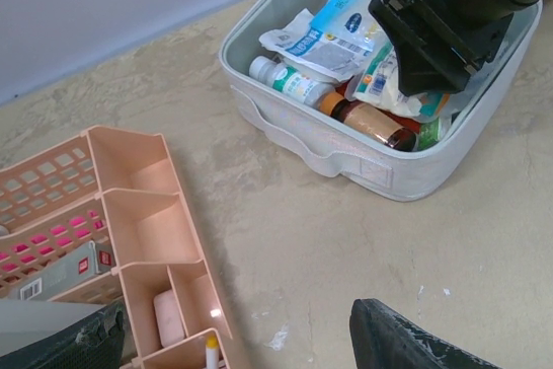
**tool tip to the white bottle near [280, 76], distance please**
36.7 centimetres.

**Report fingertip-to-brown bottle near [353, 114] range.**
32.0 centimetres.

